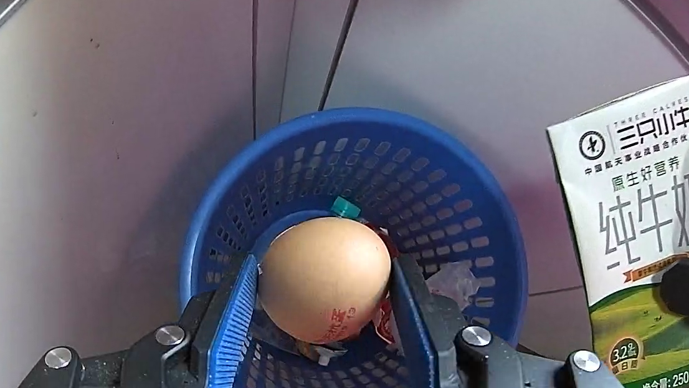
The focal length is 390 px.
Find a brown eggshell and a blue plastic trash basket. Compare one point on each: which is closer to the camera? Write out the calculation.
Brown eggshell: at (324, 279), depth: about 10.2 cm
Blue plastic trash basket: at (463, 178), depth: about 28.3 cm
Depths: 10.2 < 28.3
Closer: brown eggshell
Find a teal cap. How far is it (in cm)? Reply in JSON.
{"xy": [344, 206], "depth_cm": 41.0}
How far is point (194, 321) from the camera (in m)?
0.083
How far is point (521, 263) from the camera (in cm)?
25.4
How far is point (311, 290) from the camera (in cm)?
10.2
